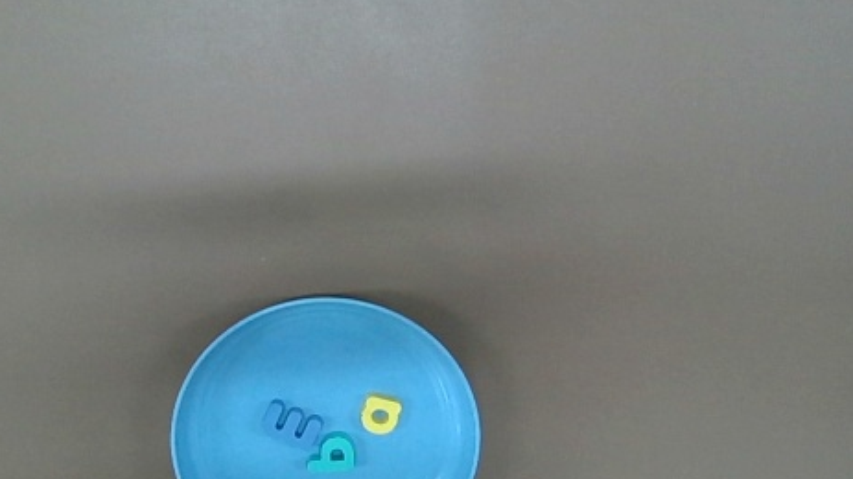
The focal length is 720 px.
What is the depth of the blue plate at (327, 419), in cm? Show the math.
Real size ≈ 19.8 cm
Opposite edges: (172, 438), (479, 438)
Apparent size = 479 - 172 = 307 px
Depth = focal length * real size / apparent size = 720 * 19.8 / 307 = 46.4 cm
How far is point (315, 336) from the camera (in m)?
0.462
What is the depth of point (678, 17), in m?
0.434
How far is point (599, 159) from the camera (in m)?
0.450
